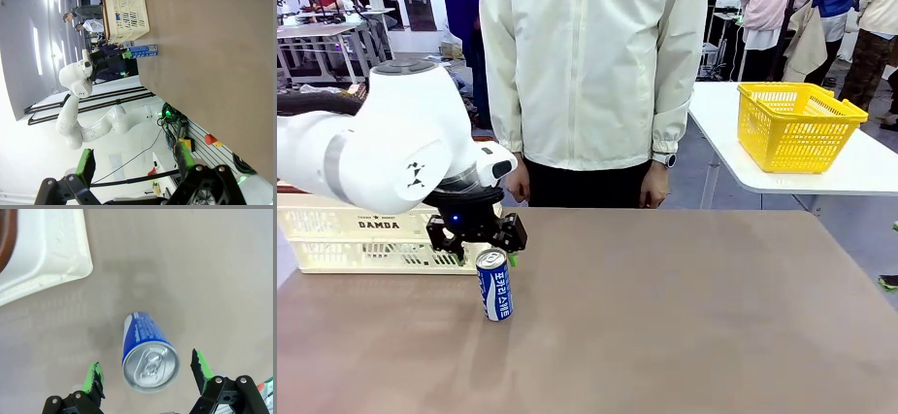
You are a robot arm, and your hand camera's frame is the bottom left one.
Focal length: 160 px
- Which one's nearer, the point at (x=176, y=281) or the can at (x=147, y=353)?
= can at (x=147, y=353)
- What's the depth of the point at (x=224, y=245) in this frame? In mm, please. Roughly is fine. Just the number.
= 252
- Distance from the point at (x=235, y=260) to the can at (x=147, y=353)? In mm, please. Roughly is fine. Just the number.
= 251
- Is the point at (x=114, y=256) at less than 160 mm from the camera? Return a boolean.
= false
